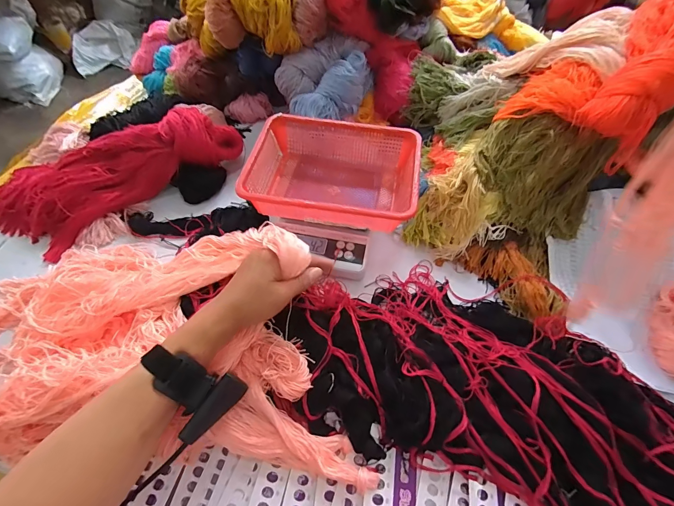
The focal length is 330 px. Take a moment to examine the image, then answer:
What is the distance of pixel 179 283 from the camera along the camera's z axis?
0.424 m

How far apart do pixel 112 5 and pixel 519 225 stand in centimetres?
271.8

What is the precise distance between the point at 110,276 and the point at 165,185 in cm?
19.4

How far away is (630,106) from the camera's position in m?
0.389

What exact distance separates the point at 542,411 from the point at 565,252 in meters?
0.257

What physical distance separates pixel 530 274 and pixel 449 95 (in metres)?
0.351

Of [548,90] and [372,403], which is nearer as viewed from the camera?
[372,403]

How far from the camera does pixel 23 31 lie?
1741 mm

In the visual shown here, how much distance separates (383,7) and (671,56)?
400 millimetres

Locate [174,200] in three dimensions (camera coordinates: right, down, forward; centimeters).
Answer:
(-28.2, -9.2, 57.3)

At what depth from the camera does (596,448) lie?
341mm

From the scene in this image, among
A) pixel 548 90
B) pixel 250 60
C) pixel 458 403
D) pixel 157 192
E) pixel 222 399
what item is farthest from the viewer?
pixel 250 60

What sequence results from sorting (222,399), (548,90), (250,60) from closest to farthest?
(222,399)
(548,90)
(250,60)

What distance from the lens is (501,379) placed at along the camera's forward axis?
0.379m

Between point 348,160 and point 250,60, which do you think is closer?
point 348,160

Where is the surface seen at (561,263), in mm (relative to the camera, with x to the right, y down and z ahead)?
(338, 16, 500)

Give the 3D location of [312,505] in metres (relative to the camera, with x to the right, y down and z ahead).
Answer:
(-0.025, 0.259, 0.340)

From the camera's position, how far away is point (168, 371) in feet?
0.961

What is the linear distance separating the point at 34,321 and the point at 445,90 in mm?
704

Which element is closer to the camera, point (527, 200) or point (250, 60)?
point (527, 200)

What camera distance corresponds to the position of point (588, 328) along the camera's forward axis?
1.462ft

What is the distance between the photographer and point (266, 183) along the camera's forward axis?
0.527 meters

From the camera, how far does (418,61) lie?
0.636m
